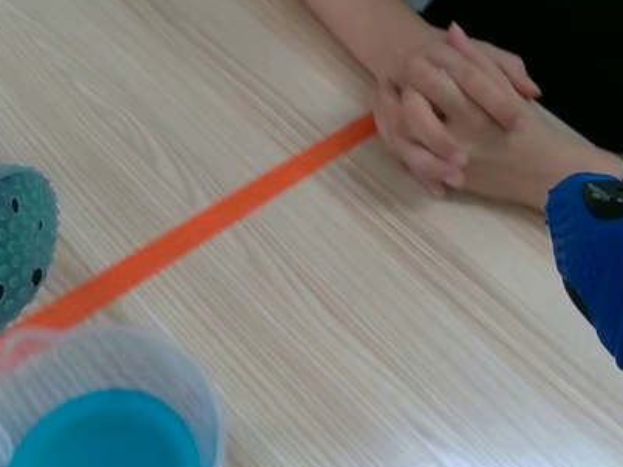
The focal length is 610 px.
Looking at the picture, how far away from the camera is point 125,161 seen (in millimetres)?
414

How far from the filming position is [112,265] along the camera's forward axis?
370 millimetres

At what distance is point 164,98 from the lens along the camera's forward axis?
45.4 cm

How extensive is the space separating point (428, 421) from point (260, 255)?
0.466ft

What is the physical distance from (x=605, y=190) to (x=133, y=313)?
11.98 inches

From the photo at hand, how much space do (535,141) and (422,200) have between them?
91 millimetres

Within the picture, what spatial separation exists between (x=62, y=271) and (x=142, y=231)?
0.05 m

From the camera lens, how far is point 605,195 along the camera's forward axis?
0.09 meters

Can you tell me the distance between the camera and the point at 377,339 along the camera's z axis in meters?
0.37

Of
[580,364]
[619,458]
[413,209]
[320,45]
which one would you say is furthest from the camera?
[320,45]

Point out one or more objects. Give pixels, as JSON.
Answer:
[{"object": "blue beaker", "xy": [87, 458]}]

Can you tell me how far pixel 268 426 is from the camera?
33.4 centimetres

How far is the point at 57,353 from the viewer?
264 mm

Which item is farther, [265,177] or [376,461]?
[265,177]

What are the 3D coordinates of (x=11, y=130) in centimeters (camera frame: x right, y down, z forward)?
(-19.9, -6.9, 41.1)

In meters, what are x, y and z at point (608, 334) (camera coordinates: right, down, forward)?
(0.047, 0.016, 0.095)

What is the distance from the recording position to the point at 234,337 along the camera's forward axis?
0.36 meters

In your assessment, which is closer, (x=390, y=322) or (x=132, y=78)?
(x=390, y=322)
